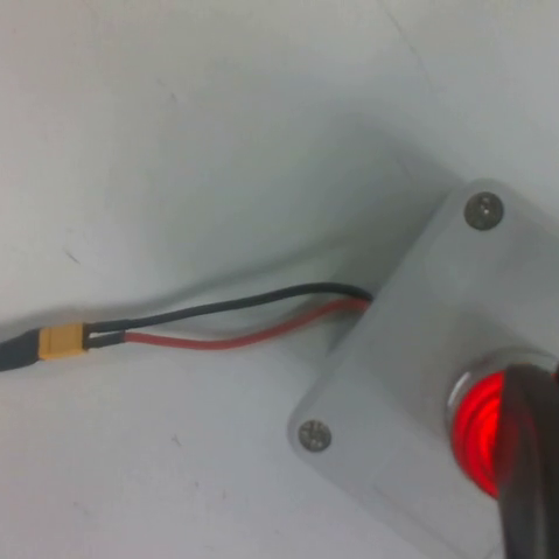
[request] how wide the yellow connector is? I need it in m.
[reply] 0.010
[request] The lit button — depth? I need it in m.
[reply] 0.127
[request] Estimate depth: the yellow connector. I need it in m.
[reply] 0.224
